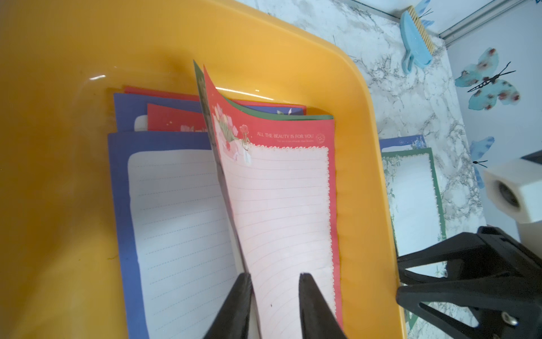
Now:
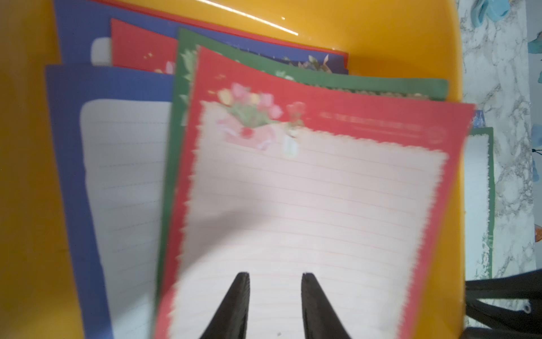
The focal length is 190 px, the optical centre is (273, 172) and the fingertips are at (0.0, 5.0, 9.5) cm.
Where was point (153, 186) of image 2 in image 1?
[173, 206]
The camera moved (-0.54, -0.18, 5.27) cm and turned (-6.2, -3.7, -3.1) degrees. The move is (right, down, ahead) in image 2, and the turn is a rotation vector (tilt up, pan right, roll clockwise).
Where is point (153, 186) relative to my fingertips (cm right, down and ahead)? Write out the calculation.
Match in image 1: (173, 206)
Lens distortion: small
With the camera's turn undone = (173, 206) rotated by (6.2, 3.7, 3.1) degrees = (188, 180)
Disparity in x = 188 - 153 = 35 px
Pixels from centre = 188 - 273 = -85 px
Depth = (focal length × move right - pixels from centre × move ahead) / disparity = (190 × (-0.54) - (-85) × 5.27) / 35 = (-102.6 - (-447.95)) / 35 = 345.35 / 35 = 9.9 cm
Right of the camera = (x - centre x) × depth / focal length = (153 - 273) × 9.9 / 190 = -6.3 cm
Down from the camera = (y - centre y) × depth / focal length = (186 - 172) × 9.9 / 190 = 0.7 cm
From the fingertips = (right, down, depth) - fingertips = (-6.3, 0.7, 9.9) - (0.0, 5.0, 9.5) = (-6.3, -4.3, 0.4) cm
Between the fingers? no
